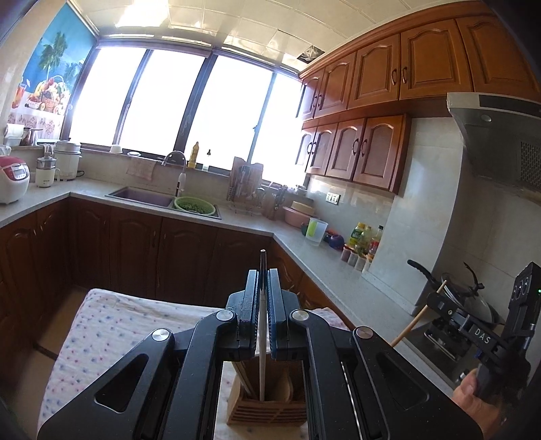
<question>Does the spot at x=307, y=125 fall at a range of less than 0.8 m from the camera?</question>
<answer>no</answer>
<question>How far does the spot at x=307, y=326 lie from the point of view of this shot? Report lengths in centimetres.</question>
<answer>7.2 cm</answer>
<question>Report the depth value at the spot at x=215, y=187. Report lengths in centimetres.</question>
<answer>172.6 cm</answer>
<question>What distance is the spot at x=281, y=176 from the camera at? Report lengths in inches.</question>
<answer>81.3 in</answer>
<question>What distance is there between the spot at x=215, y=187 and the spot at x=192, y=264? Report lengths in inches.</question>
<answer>28.2 in</answer>
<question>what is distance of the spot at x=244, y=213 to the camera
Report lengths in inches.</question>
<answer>66.6 in</answer>
